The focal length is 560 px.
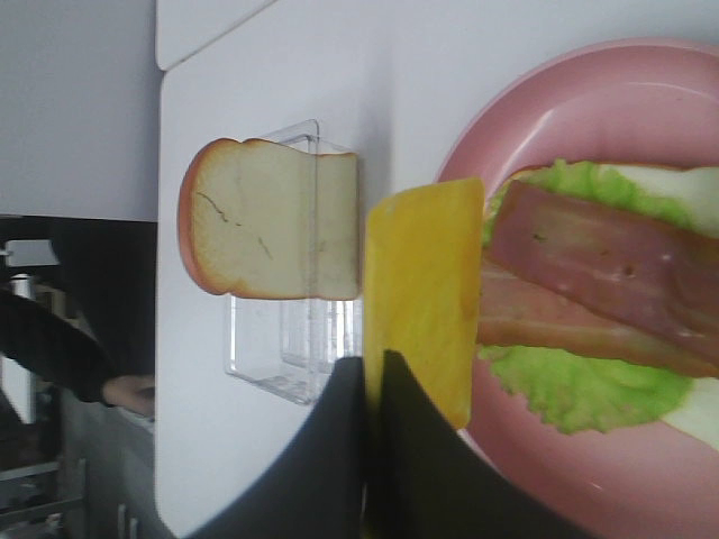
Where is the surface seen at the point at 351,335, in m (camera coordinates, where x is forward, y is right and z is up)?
(0.418, -0.007, -0.064)

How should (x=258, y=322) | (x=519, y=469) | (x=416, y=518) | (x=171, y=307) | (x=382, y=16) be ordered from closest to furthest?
1. (x=416, y=518)
2. (x=519, y=469)
3. (x=382, y=16)
4. (x=258, y=322)
5. (x=171, y=307)

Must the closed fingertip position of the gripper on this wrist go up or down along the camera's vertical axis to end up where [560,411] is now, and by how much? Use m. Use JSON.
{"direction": "down", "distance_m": 0.041}

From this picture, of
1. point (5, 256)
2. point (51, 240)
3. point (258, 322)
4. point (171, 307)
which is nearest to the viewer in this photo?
point (258, 322)

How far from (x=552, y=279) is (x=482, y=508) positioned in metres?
0.20

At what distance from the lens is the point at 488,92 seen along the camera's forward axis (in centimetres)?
32.8

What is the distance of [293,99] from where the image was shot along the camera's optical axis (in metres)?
0.50

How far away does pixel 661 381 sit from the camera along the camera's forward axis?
0.22 meters

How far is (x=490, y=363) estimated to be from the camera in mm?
290

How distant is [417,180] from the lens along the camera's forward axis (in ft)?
1.22

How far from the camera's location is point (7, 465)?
4321 millimetres

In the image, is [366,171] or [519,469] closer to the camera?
[519,469]

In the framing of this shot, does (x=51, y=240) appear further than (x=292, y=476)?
Yes

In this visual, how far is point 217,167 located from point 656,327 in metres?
0.25

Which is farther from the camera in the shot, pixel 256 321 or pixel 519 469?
pixel 256 321

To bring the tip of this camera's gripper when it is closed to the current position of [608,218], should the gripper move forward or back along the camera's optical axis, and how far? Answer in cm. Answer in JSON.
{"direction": "forward", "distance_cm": 11.0}

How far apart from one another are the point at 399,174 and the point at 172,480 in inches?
21.21

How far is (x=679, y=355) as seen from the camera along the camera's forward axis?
0.690ft

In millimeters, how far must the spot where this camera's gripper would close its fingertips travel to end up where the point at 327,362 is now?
325

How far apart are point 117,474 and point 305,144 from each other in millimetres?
3472

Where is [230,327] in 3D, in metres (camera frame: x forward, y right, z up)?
(0.549, -0.126, -0.076)

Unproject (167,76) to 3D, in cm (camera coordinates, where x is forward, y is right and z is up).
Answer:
(74.5, -25.3, 22.7)

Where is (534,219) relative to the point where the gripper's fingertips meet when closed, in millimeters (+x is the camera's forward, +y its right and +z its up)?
(131, 77, 45)

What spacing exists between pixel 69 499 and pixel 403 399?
499.1 cm

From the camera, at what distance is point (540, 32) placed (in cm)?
30.2

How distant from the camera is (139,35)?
2.603 ft

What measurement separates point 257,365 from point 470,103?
31.0 cm
